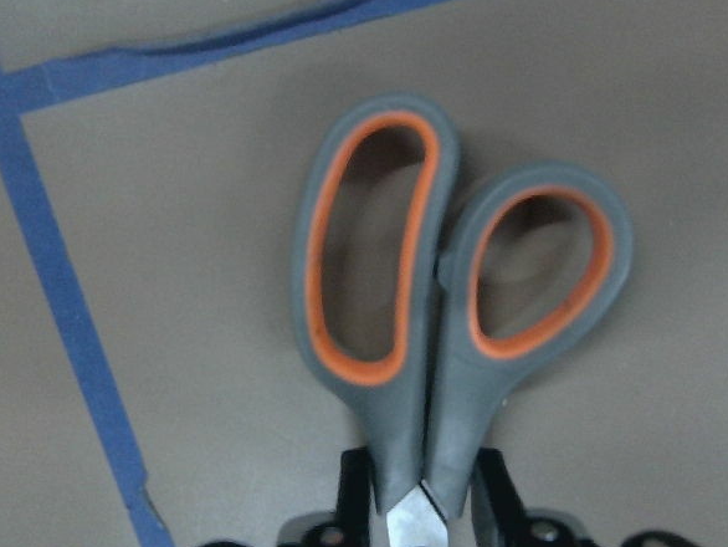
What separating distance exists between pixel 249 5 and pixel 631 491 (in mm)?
166

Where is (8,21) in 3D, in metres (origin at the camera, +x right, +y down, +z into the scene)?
(-0.086, -0.061, 0.141)

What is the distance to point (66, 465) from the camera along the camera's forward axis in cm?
16.7

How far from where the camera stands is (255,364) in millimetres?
159

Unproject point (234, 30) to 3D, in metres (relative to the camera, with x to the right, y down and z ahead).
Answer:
(-0.031, -0.058, 0.140)

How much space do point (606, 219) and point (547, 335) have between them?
3.1 cm

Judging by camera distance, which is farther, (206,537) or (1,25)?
(206,537)

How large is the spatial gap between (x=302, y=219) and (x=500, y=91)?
0.057 metres

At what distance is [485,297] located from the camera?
0.145 meters

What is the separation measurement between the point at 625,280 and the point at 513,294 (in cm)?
3.2

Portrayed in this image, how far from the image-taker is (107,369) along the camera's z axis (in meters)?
0.160

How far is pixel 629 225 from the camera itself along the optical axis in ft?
0.458

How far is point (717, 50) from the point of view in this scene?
13.6 cm

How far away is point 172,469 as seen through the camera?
16.7 centimetres

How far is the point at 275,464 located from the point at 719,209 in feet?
0.451

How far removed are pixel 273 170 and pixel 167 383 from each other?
0.066m

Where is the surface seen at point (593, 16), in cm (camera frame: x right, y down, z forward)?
(5.4, -6.1, 13.6)

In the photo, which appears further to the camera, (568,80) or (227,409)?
(227,409)

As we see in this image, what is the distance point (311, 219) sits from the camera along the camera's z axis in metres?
0.141

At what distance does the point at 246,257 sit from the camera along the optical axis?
0.498 ft

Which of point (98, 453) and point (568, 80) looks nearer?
point (568, 80)
